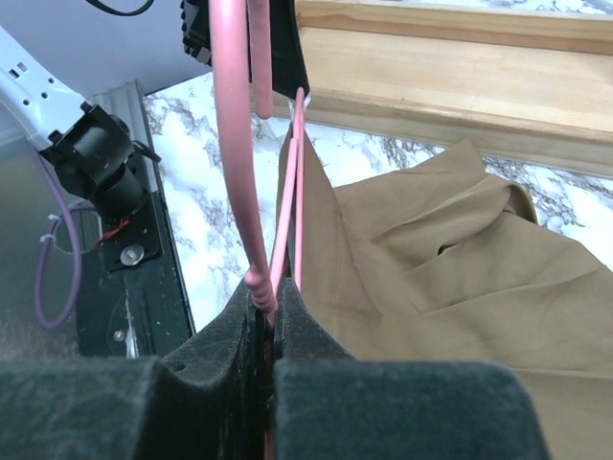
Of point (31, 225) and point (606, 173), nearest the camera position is point (606, 173).
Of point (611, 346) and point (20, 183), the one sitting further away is point (20, 183).
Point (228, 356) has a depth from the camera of 7.7cm.
